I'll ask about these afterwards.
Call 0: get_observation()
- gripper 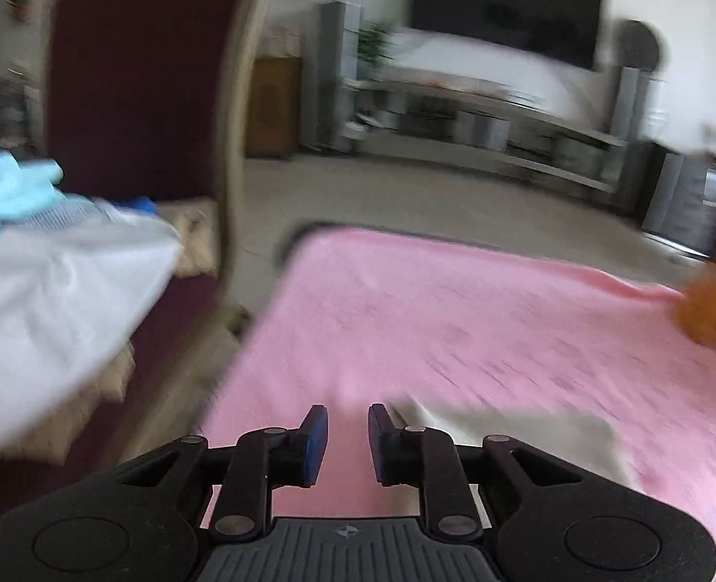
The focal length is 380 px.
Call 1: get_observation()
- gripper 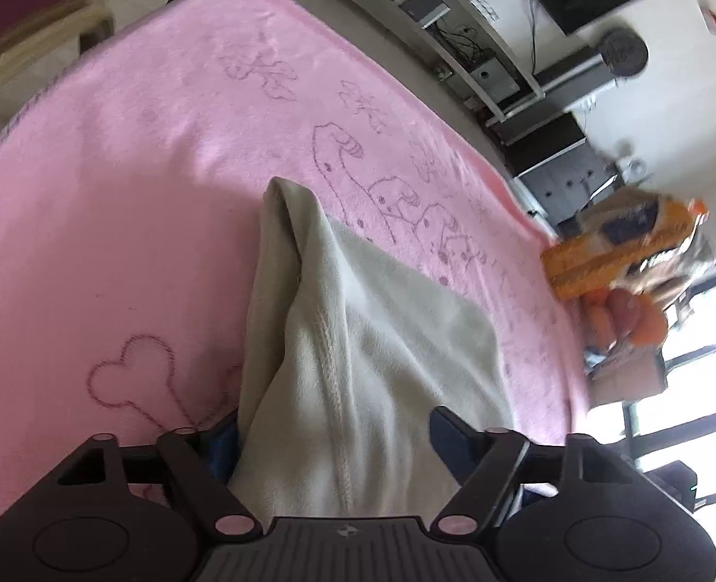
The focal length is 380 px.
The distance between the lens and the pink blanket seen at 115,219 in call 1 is 14.1 cm.
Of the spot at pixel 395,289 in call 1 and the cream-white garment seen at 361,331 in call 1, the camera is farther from the spot at pixel 395,289 in call 1.
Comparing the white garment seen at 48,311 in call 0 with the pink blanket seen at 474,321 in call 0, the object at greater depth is the pink blanket.
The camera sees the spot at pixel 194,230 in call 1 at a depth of 16.7 cm.
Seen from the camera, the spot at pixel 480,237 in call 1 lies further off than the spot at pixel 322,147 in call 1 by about 13.7 cm.
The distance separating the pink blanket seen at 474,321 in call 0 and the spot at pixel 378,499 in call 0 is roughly 23.0 cm.
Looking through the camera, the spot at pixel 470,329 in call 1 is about 25.4 cm away.
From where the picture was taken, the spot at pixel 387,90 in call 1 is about 39.6 cm away.
